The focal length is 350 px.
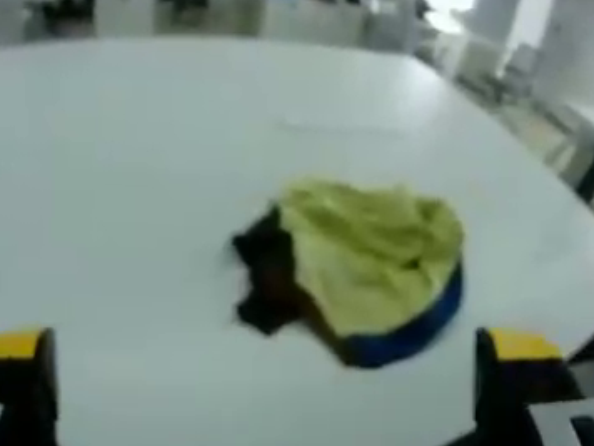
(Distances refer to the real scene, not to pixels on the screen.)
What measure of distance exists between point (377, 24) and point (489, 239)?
2405mm

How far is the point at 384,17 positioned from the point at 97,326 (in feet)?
8.875

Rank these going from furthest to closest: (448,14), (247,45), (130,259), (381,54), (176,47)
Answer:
(448,14)
(381,54)
(247,45)
(176,47)
(130,259)

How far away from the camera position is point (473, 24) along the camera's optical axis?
3912mm

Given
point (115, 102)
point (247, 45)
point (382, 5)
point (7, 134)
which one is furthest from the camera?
point (382, 5)

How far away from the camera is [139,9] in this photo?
1.837 m

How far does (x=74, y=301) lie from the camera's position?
314 millimetres

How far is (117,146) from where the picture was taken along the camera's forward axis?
0.514 m

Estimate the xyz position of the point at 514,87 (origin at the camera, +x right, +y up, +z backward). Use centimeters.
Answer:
(237.1, 134.5, -308.2)

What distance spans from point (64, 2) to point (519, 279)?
4.643 meters

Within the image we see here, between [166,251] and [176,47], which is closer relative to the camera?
[166,251]

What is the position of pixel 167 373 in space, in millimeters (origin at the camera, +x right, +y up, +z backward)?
(-115, -141, -292)

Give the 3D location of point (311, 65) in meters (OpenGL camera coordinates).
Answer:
(0.047, 0.449, -0.956)

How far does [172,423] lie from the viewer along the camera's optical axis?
259mm

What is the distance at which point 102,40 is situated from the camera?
2.846 feet

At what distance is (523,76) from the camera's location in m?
3.007

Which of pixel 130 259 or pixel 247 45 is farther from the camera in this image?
pixel 247 45

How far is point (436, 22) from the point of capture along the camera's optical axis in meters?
2.820

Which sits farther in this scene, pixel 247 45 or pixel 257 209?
pixel 247 45

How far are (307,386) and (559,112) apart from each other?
5.318 m

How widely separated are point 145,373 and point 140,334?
0.138ft

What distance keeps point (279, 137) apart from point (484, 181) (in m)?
0.435

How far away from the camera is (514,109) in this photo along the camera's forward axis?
3584 millimetres
